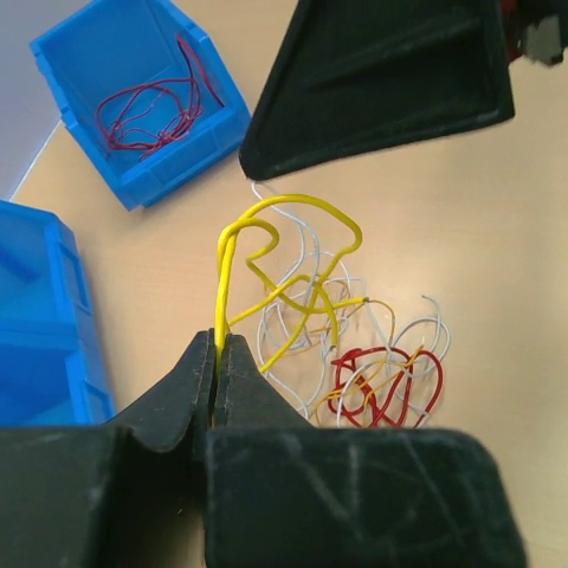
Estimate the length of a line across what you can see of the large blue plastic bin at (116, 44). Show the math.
True size: about 14.9 cm
Edge pixels: (74, 135), (212, 43)
Size in pixels = sqrt((212 - 74)^2 + (135 - 43)^2) = 166 px
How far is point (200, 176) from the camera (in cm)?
48.5
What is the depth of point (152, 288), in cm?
43.5
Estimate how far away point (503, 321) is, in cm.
31.7
